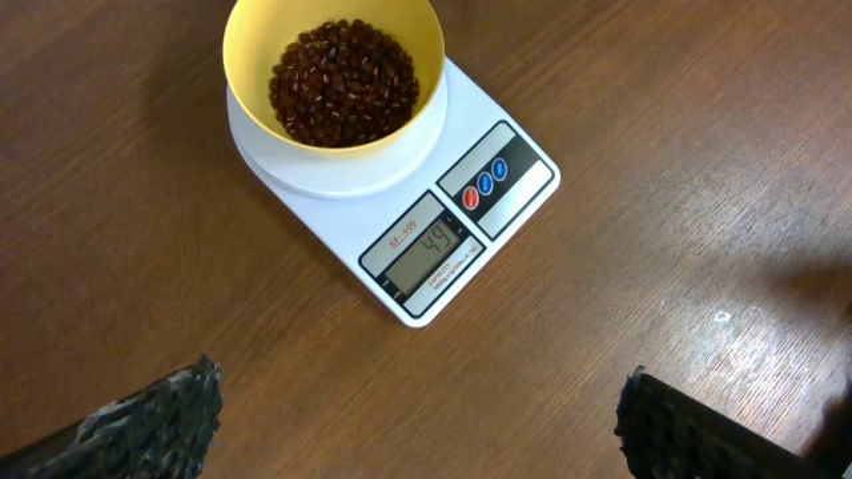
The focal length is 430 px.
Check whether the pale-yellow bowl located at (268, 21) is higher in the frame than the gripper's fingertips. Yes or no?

Yes.

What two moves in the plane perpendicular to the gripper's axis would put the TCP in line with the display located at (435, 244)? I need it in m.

To center the display located at (435, 244) on the tool axis, the gripper moves 0.006 meters to the right and 0.056 meters down.

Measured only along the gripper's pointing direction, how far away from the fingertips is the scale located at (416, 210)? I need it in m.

The gripper's remaining advance to be level with the scale located at (416, 210) is 0.195 meters.

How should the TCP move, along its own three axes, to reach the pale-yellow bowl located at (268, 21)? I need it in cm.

Measured from the fingertips in the gripper frame, the pale-yellow bowl located at (268, 21) lies 9.4 centimeters to the left, 7.7 centimeters up and 21.5 centimeters forward.

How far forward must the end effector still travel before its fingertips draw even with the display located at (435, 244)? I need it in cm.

The approach-axis offset between the TCP and the display located at (435, 244) is 18.6 centimeters.

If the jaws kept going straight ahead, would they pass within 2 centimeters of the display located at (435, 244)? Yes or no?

no

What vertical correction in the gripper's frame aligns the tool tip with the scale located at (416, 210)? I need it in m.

For the arm to point straight at the scale located at (416, 210), its up/down shift in the end effector's frame is 0.036 meters down.

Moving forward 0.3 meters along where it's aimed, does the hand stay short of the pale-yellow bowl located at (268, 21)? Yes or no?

no

